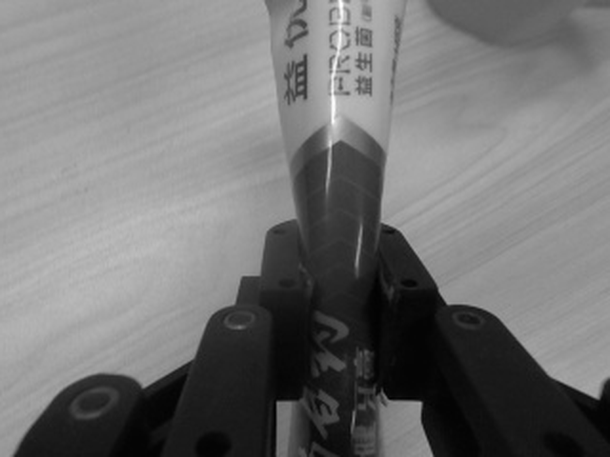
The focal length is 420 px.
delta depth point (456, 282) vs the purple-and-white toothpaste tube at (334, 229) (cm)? Approximately 9.7cm.
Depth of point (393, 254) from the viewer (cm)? Approximately 9.1cm.
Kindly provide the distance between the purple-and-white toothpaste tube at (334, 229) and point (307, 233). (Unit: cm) Approximately 0.6cm.
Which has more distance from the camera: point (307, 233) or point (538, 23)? Point (538, 23).
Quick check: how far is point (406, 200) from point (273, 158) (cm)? Approximately 6.1cm.
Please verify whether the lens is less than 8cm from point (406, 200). No.
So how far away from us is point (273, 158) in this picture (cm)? Approximately 17.5cm.
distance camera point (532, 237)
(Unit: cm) Approximately 19.0cm.
